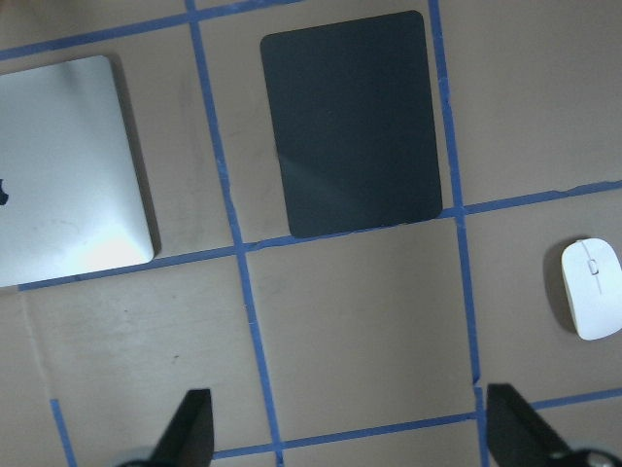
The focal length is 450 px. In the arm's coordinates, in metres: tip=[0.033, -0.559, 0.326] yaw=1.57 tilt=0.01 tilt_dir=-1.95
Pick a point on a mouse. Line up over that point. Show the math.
Mouse: pixel (590, 265)
Going straight down, the gripper lands at: (328, 254)
Gap right in the picture: about 0.276 m
Gap up in the picture: about -0.014 m
Picture right, in the arm's axes = (cos(yaw), sin(yaw)) = (cos(1.57), sin(1.57)) = (0.001, 1.000)
Picture up, in the arm's axes = (-sin(yaw), cos(yaw)) = (-1.000, 0.001)
Move = gap right * picture right + gap up * picture up = 0.276 * (0.001, 1.000) + (-0.014) * (-1.000, 0.001) = (0.014, 0.276) m
Goal = tip + move = (0.033, -0.559) + (0.014, 0.276) = (0.047, -0.283) m
Distance to move = sqrt(0.014^2 + 0.276^2) = 0.276 m
Lined up already (within 0.02 m)? 0.276 >= 0.02, so no
